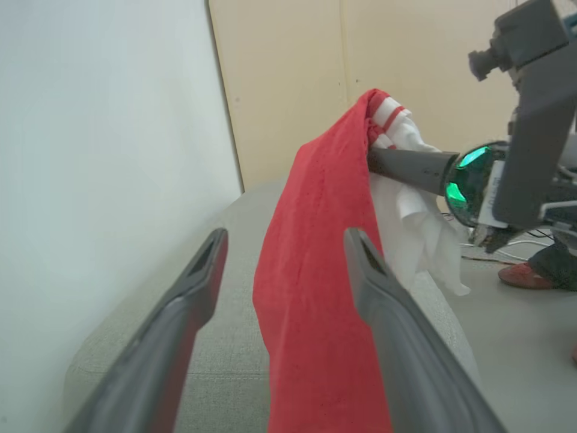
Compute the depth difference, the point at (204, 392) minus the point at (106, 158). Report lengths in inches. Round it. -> -11 inches
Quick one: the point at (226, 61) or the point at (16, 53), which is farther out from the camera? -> the point at (226, 61)
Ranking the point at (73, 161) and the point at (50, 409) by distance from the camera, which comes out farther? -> the point at (73, 161)
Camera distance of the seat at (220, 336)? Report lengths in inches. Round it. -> 16 inches
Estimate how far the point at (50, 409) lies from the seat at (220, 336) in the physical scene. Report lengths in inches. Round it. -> 13 inches
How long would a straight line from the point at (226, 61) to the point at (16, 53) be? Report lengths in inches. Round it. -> 27 inches
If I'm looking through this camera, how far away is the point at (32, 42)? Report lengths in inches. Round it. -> 18 inches
